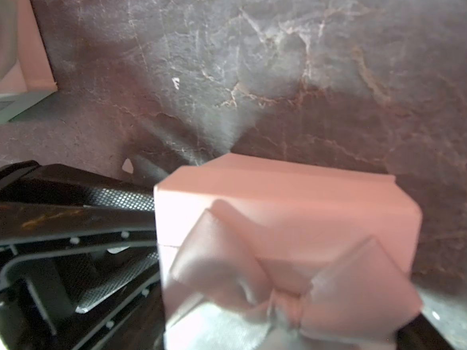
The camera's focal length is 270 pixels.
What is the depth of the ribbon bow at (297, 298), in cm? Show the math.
Real size ≈ 5.8 cm
Edges: (200, 297), (421, 301)
Size in pixels = √((421 − 200)² + (301 − 297)²) = 221 px
Depth = focal length × real size ÷ size in pixels = 270 × 5.8 ÷ 221 = 7.1 cm
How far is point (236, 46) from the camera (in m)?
0.119
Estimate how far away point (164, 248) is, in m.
0.078
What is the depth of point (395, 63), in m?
0.096
